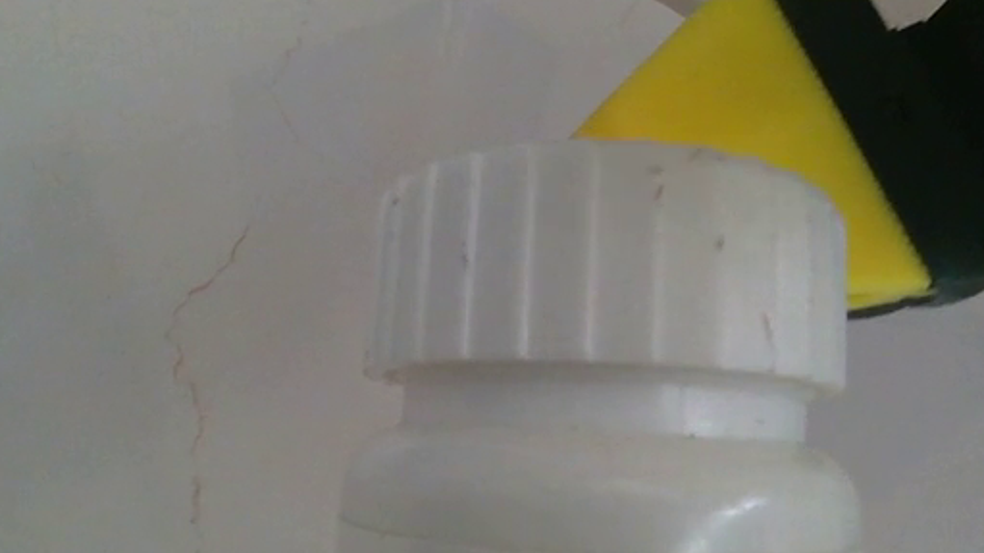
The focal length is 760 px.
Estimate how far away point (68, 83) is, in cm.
38.3
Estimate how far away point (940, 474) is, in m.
0.372
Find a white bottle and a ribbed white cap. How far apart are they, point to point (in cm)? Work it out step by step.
White bottle: pixel (597, 550), depth ≈ 4.5 cm
Ribbed white cap: pixel (607, 261), depth ≈ 4.9 cm
Difference in the image plane ≈ 1.8 cm
Depth difference = 4.9 - 4.5 = 0.4 cm
Total distance = √(difference in the image plane² + depth difference²) = √(1.8² + 0.4²) = 1.8 cm
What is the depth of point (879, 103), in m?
0.120
